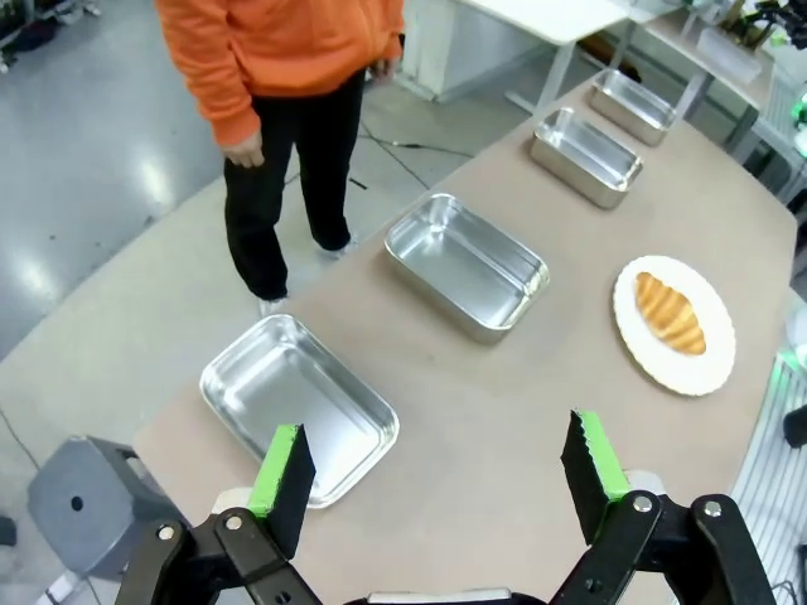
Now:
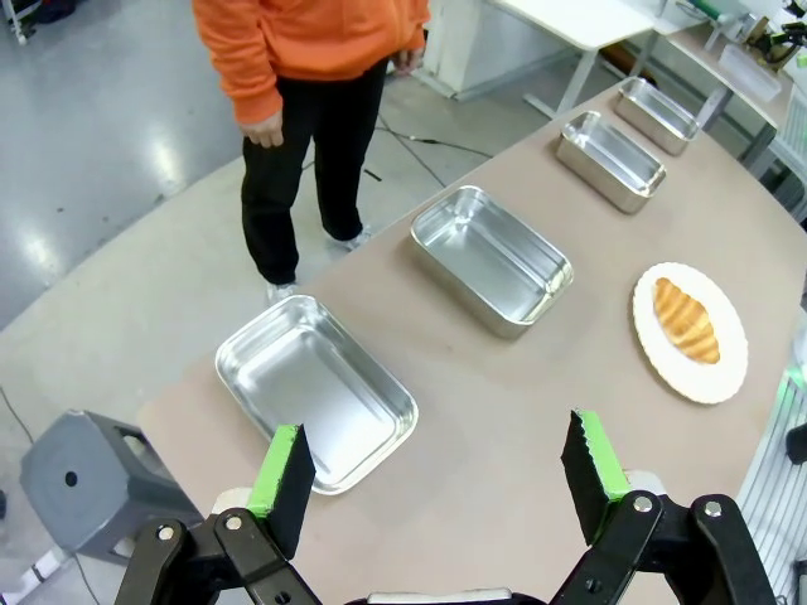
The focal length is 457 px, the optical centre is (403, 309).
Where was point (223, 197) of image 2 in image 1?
[212, 215]
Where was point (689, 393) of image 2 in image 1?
[675, 386]
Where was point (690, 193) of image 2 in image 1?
[670, 183]
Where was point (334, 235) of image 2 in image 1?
[324, 245]
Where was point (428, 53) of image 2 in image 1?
[406, 58]
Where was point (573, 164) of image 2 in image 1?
[547, 163]
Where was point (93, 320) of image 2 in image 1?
[91, 345]
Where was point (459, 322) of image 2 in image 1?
[439, 330]
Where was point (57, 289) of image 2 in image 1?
[54, 315]
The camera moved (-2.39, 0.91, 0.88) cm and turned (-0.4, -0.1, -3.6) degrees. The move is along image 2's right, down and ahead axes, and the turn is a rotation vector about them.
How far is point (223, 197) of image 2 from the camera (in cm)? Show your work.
In image 1: (212, 215)
Lens distortion: too large to triangulate
Depth ≈ 170.6 cm
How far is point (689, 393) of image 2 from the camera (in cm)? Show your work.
In image 1: (675, 386)
Lens distortion: too large to triangulate
Depth ≈ 51.2 cm
